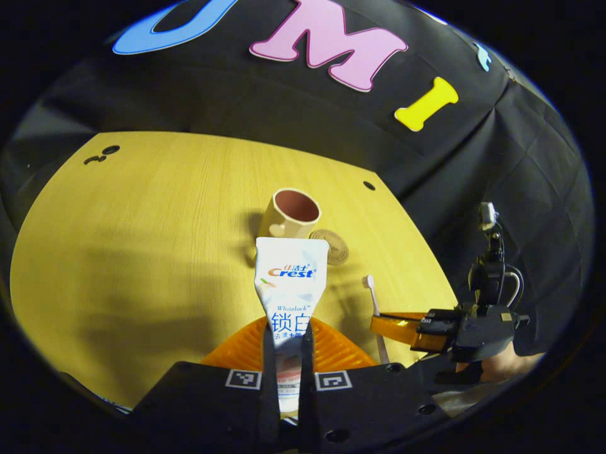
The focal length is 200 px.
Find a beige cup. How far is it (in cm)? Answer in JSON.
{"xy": [285, 219], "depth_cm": 27.0}
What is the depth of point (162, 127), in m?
0.427
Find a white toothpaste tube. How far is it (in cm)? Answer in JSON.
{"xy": [290, 257], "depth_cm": 14.1}
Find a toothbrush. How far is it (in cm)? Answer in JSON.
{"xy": [380, 341], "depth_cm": 24.4}
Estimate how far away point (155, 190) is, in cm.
32.6
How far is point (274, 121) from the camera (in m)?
0.502
